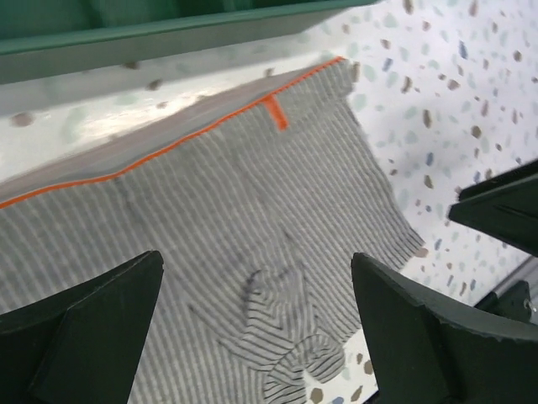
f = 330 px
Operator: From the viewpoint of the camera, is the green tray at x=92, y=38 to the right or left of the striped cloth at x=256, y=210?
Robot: Left
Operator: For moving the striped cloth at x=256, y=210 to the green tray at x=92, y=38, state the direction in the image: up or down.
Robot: Up
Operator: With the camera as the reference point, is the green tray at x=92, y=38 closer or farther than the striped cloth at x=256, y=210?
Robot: Closer
